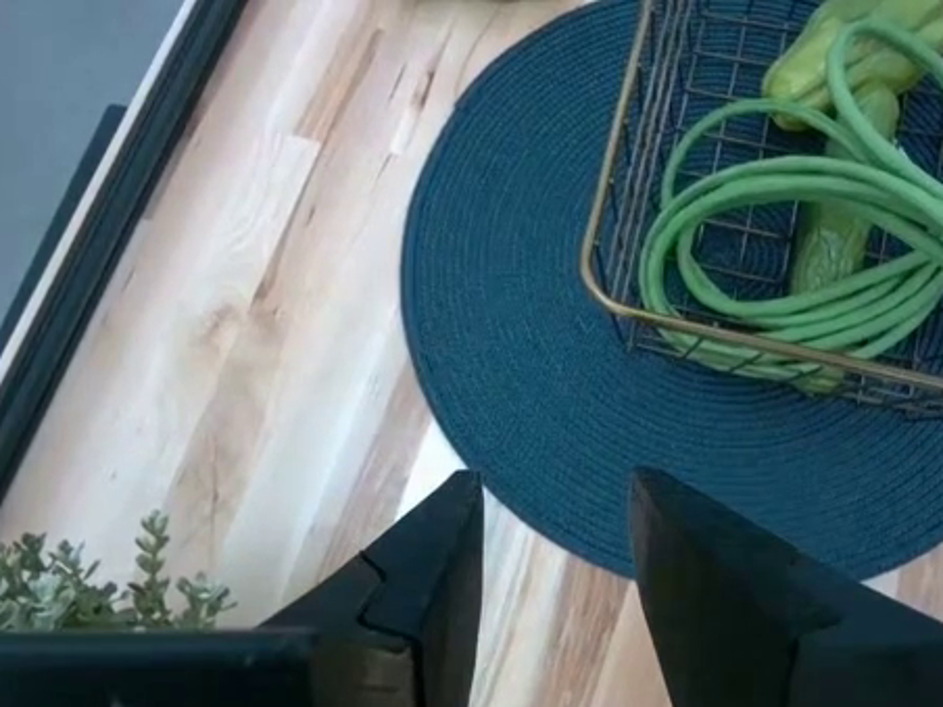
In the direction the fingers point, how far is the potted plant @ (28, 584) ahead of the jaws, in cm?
approx. 8.6 cm
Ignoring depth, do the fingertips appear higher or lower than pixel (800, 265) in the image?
lower
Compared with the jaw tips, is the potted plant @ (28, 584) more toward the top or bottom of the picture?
bottom
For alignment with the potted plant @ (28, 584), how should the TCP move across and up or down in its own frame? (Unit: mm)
left by 162 mm, down by 81 mm
